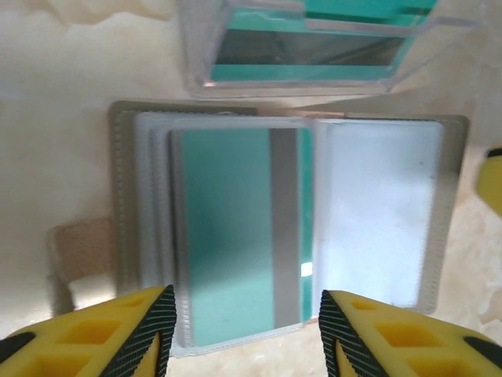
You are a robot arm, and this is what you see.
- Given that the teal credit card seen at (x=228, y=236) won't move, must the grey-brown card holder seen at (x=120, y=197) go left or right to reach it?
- Right.
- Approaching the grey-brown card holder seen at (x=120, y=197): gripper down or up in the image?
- Up.
